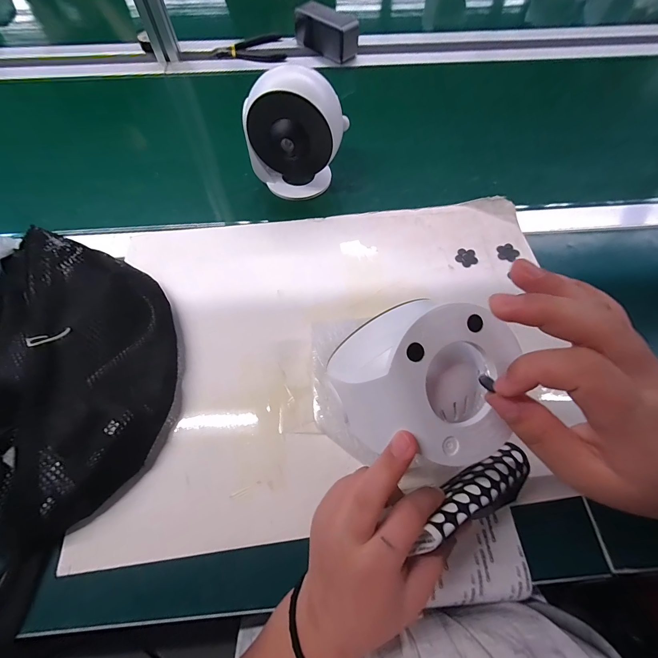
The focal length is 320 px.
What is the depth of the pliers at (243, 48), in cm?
61.8
